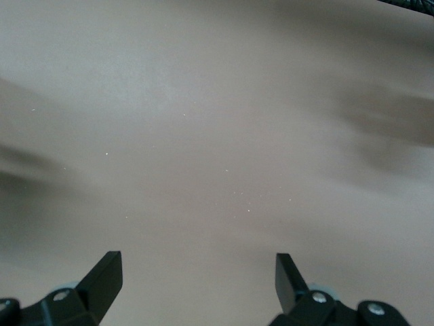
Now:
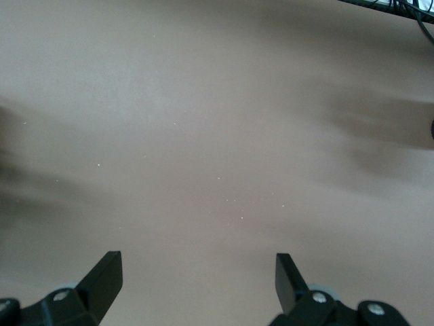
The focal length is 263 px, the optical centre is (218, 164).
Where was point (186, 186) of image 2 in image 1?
[194, 177]
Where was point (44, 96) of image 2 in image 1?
[53, 82]
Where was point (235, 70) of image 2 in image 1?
[247, 62]
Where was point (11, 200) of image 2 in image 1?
[17, 186]
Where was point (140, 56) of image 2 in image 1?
[150, 45]
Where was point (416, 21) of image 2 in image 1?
[431, 17]
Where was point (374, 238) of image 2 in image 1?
[380, 234]
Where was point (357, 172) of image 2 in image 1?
[365, 168]
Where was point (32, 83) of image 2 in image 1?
[41, 69]
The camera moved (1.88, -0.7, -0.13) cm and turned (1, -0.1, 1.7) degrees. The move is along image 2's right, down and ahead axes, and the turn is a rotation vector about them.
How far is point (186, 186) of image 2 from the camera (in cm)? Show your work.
In image 1: (194, 177)
Lens distortion: small
Corrected for the turn = (194, 177) rotated by (-1, 0.1, -1.7) degrees = (195, 182)
Parallax in x = 195 - 186 = 9 px, too small to triangulate
Depth: about 57.1 cm
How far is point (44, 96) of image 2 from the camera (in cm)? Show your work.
In image 1: (53, 82)
Lens distortion: small
Corrected for the turn = (53, 82) rotated by (-1, 0.1, -1.7) degrees = (52, 92)
Parallax in x = 52 - 44 = 8 px, too small to triangulate
Depth: about 57.0 cm
